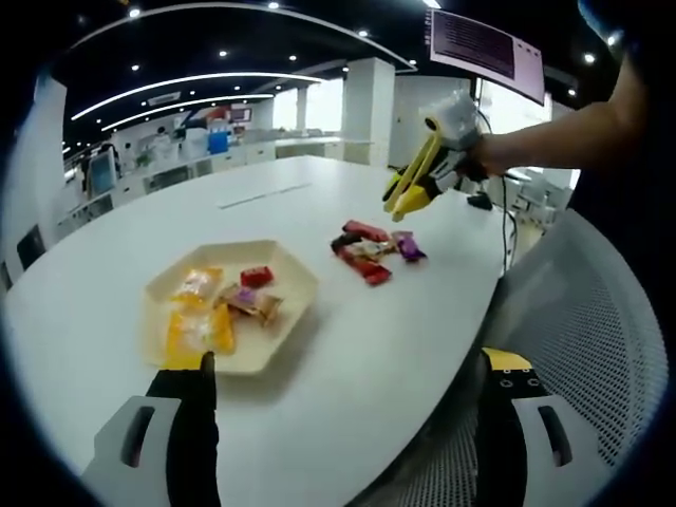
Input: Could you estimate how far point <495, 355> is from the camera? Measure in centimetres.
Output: That's 8.6 cm.
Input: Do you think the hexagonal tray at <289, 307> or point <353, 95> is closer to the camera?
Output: the hexagonal tray at <289, 307>
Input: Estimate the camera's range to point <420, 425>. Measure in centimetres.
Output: Estimated at 13.1 cm.
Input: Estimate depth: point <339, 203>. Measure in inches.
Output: 21.2 in, roughly.
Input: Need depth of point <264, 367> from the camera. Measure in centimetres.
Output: Depth: 14.1 cm.
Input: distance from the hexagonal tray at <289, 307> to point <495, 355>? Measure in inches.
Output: That's roughly 7.8 in.
